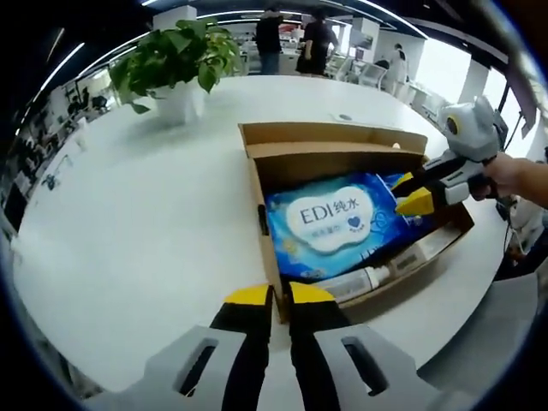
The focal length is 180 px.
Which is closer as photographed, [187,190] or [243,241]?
[243,241]

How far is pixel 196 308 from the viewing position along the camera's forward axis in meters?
0.162

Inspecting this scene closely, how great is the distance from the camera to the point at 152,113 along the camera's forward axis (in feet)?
1.617

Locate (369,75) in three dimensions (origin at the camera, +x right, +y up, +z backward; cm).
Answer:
(154.3, 222.8, -227.2)

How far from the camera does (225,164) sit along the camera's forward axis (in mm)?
309

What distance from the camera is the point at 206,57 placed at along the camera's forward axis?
0.314m

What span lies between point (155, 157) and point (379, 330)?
0.495 metres

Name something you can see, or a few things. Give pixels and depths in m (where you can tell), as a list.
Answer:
- white desk [128, 223]: 0.218 m
- shoe box [338, 154]: 0.204 m
- blue wet-wipe pack [338, 221]: 0.200 m
- potted plant [175, 60]

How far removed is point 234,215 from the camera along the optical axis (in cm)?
24.4

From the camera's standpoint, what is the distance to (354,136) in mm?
354

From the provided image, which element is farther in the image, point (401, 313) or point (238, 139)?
point (238, 139)

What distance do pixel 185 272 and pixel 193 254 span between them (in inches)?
1.02

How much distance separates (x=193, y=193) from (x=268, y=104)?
1.274 feet

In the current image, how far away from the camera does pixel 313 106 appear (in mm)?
515

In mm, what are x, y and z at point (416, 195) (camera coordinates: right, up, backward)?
(150, 9, -158)

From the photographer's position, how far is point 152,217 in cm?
23.0

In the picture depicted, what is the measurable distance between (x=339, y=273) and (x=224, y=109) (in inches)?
20.41
